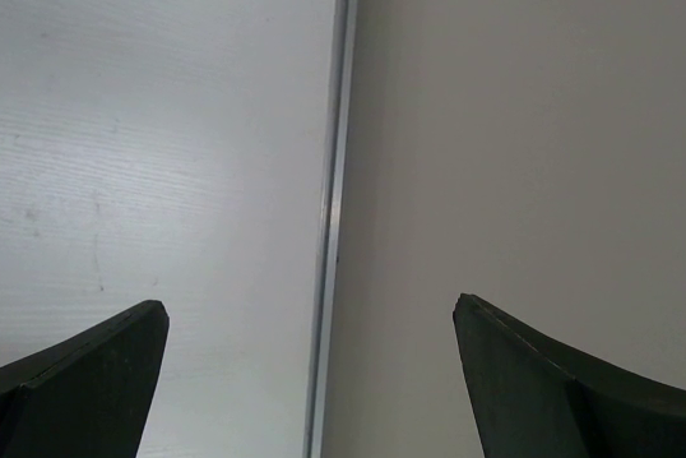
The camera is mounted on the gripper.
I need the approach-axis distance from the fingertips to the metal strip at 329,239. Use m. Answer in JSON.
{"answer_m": 0.235}
